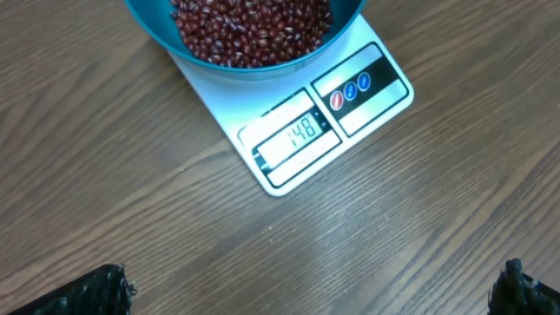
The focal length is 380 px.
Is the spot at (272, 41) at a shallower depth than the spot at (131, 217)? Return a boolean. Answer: true
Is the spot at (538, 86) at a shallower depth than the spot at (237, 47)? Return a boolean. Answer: false
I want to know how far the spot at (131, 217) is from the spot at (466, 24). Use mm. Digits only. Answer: 343
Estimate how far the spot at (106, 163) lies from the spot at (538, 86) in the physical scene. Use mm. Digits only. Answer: 389
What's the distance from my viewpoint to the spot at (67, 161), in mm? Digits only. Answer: 331
